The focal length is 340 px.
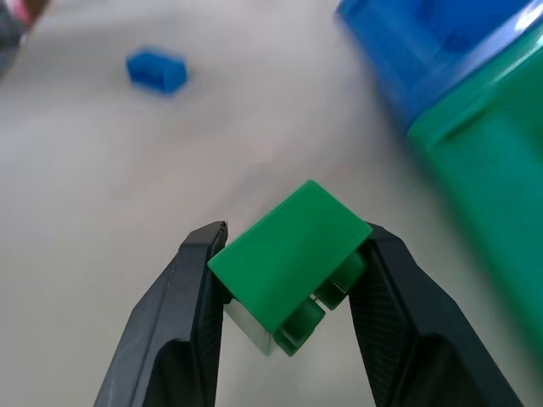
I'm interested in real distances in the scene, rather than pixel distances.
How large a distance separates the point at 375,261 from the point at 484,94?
0.09 m

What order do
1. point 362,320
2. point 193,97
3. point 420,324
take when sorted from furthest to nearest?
1. point 193,97
2. point 362,320
3. point 420,324

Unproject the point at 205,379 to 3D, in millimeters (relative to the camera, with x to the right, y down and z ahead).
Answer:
(-12, 35, 66)

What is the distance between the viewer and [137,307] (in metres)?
0.07

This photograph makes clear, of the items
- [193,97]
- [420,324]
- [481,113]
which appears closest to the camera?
[420,324]

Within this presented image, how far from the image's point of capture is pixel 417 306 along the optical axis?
0.200 ft

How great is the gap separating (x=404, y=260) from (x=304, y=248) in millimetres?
21

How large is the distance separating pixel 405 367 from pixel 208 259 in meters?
0.04

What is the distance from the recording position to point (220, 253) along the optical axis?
7.3 cm

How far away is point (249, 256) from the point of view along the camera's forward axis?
2.85 inches

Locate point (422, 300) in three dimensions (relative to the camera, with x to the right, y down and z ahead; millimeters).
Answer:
(29, 18, 62)

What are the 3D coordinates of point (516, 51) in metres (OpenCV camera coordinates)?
(0.089, -0.054, 0.118)

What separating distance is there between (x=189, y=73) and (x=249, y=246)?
0.606 ft

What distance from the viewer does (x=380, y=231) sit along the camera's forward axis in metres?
0.08

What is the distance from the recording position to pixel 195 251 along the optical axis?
7.8 centimetres

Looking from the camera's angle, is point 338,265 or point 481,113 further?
point 481,113

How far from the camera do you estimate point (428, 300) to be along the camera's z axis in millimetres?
62

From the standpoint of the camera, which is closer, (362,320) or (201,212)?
(362,320)

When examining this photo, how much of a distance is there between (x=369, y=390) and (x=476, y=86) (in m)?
0.11

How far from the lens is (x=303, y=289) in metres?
0.07

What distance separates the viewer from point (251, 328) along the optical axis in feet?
0.27
